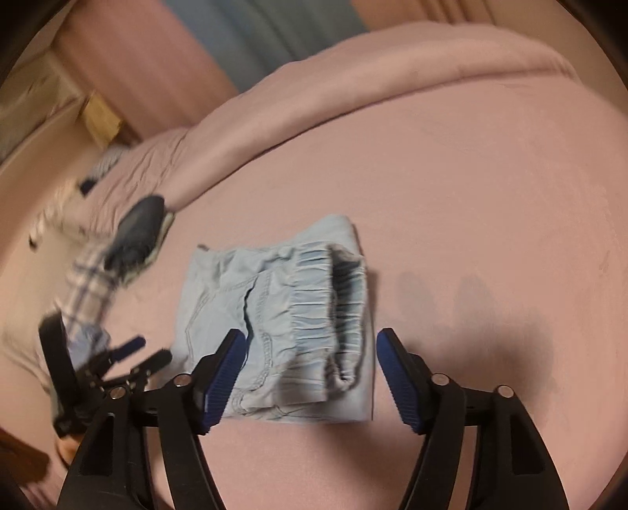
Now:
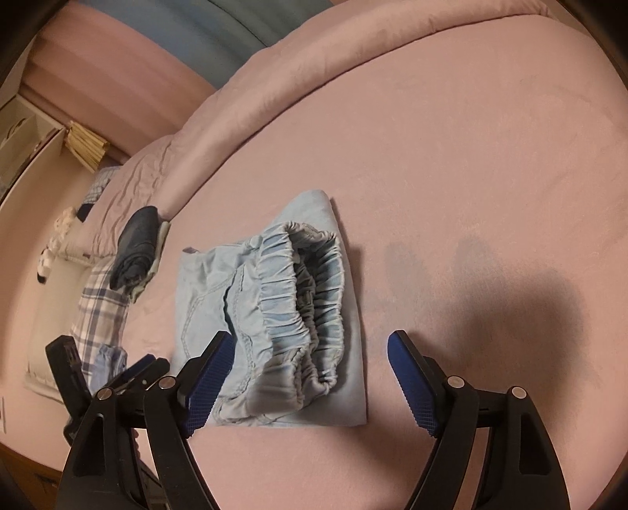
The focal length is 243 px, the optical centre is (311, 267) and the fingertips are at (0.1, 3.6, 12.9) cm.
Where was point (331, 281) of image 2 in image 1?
[353, 296]
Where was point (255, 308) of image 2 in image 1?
[284, 311]
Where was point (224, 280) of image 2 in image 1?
[241, 281]
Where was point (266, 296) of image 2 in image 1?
[299, 301]
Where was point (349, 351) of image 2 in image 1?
[364, 357]
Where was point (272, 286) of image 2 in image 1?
[306, 294]
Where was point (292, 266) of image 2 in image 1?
[329, 280]
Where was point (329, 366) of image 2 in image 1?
[348, 367]
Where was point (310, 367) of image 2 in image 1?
[332, 366]
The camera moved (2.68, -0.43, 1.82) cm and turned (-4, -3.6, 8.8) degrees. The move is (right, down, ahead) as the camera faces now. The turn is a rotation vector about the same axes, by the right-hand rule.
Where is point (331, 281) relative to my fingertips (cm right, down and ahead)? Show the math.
Same point in image 1: (353, 296)
Lens distortion: small
Without the rotation = (353, 296) rotated by (4, 3.6, -8.8) degrees = (371, 271)
Parallax in x = 371 - 331 = 40 px
Pixels from centre = 371 - 311 = 60 px
Depth = (focal length * move right - pixels from centre * move ahead) / parallax = (243 * 2.68 - 60 * 1.82) / 40 = (651.24 - 109.2) / 40 = 542.04 / 40 = 13.6 cm
Right of the camera = (x - centre x) * depth / focal length = (331 - 311) * 13.6 / 243 = 1.1 cm
Down from the camera = (y - centre y) * depth / focal length = (281 - 267) * 13.6 / 243 = 0.8 cm
From the fingertips = (right, down, depth) - fingertips = (1.1, 0.8, 13.6) - (0.1, 3.6, 12.9) = (1.0, -2.8, 0.7) cm
Would closing now pinch that exact spot? no
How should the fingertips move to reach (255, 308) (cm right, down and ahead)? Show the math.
Same point in image 1: (284, 311)
Lens distortion: small
Without the rotation = (284, 311) rotated by (4, 3.6, -8.8) degrees = (305, 296)
Parallax in x = 305 - 255 = 50 px
Pixels from centre = 305 - 311 = -6 px
Depth = (focal length * move right - pixels from centre * move ahead) / parallax = (243 * 2.68 - (-6) * 1.82) / 50 = (651.24 - (-10.92)) / 50 = 662.16 / 50 = 13.2 cm
Right of the camera: about -3.2 cm
Down from the camera: about 2.3 cm
From the fingertips = (right, down, depth) - fingertips = (-3.2, 2.3, 13.2) - (0.1, 3.6, 12.9) = (-3.3, -1.3, 0.3) cm
Would closing now pinch that exact spot? maybe
